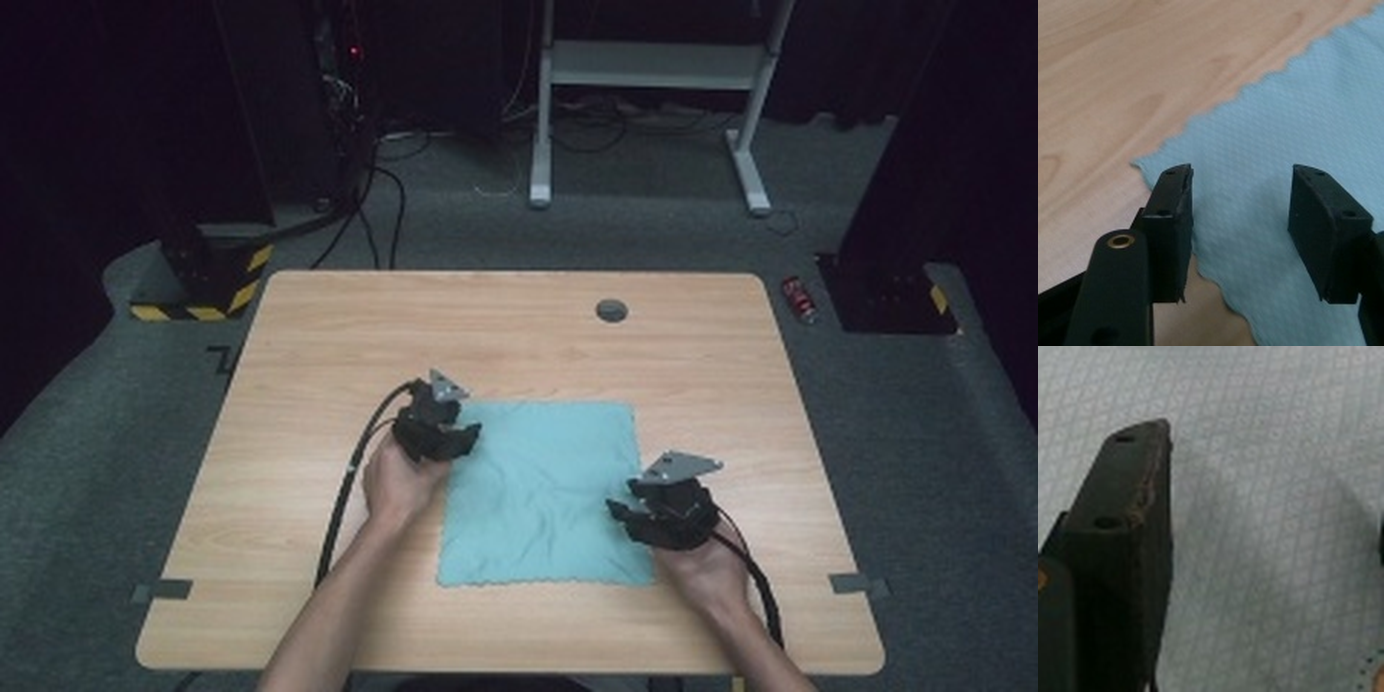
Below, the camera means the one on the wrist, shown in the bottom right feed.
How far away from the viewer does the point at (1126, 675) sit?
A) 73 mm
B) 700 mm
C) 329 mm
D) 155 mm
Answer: A) 73 mm
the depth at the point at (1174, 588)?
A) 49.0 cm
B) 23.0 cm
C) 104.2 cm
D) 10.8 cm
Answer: D) 10.8 cm
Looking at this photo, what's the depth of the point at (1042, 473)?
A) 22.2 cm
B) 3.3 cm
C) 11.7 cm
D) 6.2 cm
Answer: C) 11.7 cm
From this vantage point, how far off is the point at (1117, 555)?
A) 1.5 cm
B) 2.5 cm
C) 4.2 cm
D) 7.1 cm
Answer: D) 7.1 cm
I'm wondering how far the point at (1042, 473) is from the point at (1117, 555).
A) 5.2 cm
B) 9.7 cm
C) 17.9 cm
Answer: A) 5.2 cm
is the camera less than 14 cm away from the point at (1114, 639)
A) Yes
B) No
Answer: A) Yes
